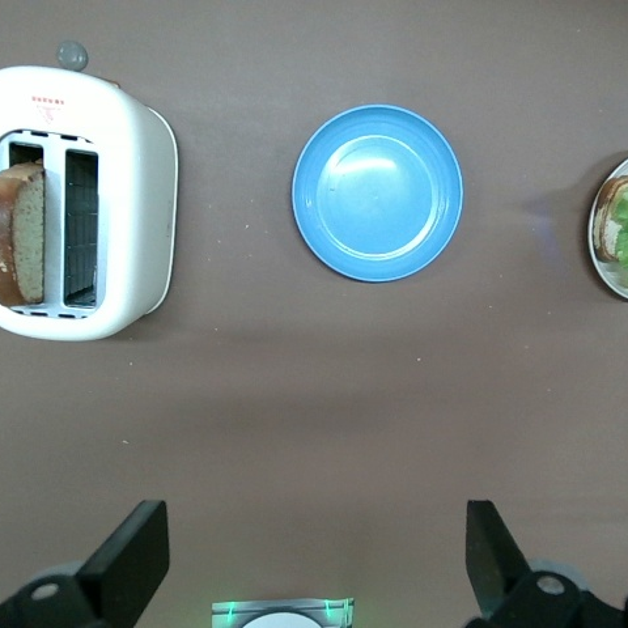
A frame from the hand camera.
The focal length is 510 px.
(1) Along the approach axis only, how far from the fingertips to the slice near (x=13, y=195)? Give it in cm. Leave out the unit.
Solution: 20.9
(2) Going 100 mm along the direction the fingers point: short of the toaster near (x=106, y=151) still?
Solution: yes
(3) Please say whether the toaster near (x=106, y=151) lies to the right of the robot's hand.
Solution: no
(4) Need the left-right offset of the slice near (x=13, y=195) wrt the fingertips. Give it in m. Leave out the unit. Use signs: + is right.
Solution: -0.233
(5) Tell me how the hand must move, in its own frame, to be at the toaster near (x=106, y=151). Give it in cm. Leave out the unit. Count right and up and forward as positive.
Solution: [-18.9, 17.7, 26.1]
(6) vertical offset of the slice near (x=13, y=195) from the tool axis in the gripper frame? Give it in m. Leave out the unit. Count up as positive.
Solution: 0.134
